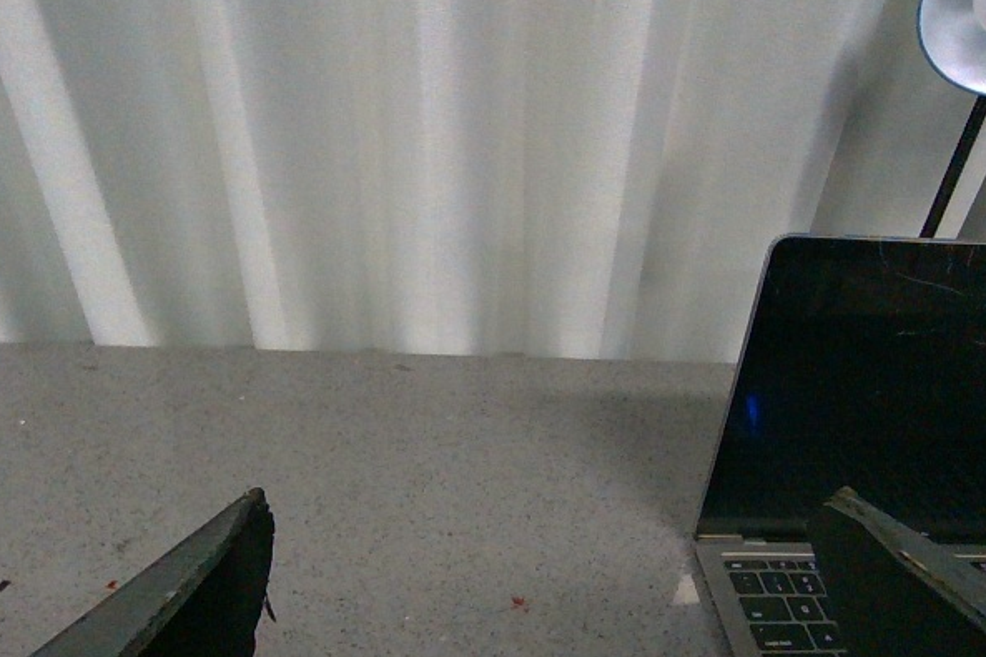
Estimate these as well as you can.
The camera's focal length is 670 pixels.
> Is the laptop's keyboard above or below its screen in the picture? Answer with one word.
Below
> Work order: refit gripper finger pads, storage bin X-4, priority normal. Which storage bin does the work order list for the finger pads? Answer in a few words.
Bin X-4
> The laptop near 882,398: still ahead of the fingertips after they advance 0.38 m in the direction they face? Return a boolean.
False
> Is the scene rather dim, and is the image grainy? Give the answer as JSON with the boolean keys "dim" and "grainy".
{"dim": true, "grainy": true}
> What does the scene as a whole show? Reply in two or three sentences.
An open laptop with a dark screen sits at the right of a grey speckled surface, with a pale, curtain-like backdrop of vertical folds behind it. Part of a round-headed object on a thin black pole shows at the upper right. Two dark gripper fingers reach in from the bottom of the view, and the middle of the surface is mostly bare.
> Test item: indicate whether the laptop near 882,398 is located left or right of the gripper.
Right
